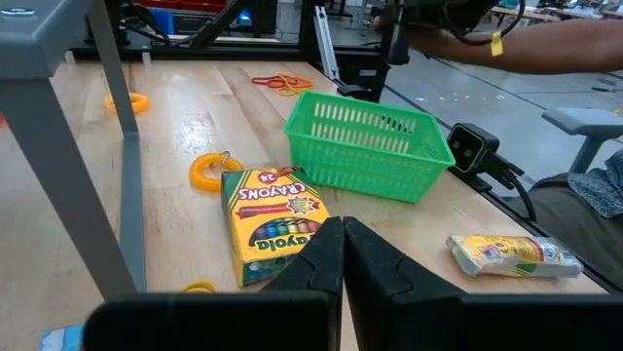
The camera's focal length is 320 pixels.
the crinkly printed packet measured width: 0.031 meters
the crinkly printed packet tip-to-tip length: 0.101 meters
